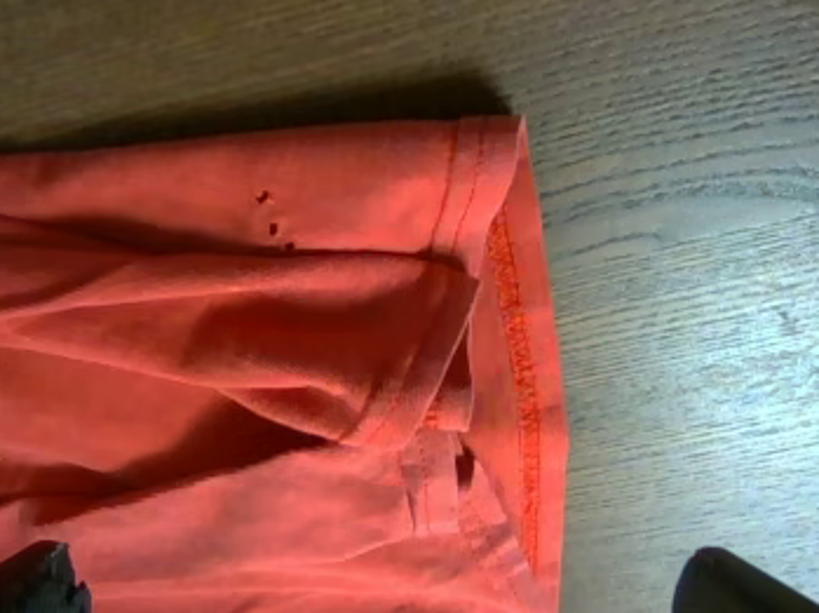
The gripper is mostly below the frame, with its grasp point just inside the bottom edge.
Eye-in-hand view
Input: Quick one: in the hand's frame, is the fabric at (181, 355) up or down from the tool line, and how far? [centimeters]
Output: Down: 2.5 cm.
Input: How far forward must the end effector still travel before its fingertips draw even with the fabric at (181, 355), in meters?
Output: 0.107 m.
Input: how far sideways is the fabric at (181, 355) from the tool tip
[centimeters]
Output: Left: 5.2 cm.
